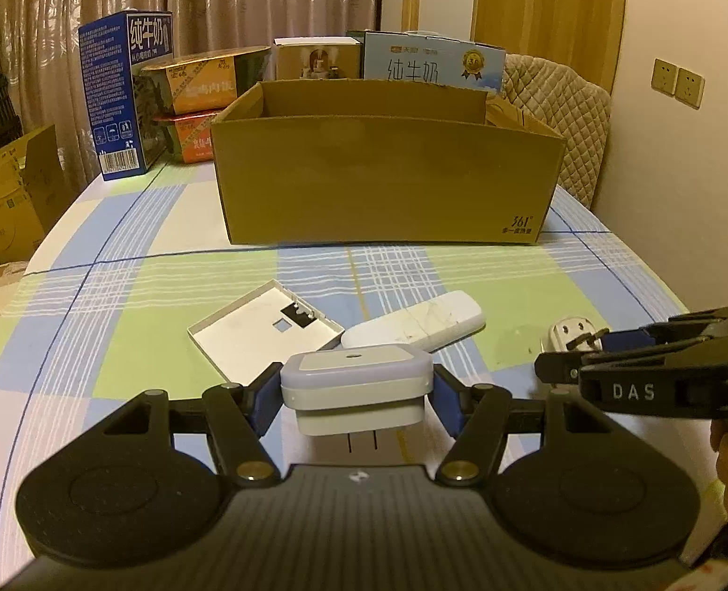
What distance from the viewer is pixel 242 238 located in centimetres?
33.3

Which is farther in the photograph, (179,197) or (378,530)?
(179,197)

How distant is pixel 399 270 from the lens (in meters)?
0.324

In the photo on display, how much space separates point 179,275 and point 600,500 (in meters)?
0.342

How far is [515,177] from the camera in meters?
0.304

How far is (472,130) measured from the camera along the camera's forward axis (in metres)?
0.269

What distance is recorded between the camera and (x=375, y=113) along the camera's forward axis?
44.6 centimetres

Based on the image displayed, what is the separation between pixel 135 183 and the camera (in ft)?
1.467

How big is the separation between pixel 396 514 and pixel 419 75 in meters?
0.605

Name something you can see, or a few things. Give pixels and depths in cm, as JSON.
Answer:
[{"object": "checked tablecloth", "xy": [131, 269], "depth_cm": 30.4}, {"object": "cardboard box", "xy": [385, 175], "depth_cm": 29.6}]

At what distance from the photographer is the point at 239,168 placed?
0.280m

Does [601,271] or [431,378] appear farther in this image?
[601,271]

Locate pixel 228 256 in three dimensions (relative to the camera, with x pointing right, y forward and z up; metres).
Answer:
(-0.134, 0.328, 0.039)

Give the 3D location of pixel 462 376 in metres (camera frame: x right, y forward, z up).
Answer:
(0.069, 0.236, -0.057)

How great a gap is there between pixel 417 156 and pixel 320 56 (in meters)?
0.311

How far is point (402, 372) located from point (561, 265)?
30.4 cm

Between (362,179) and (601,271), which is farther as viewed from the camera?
(601,271)

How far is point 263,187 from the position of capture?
295 millimetres
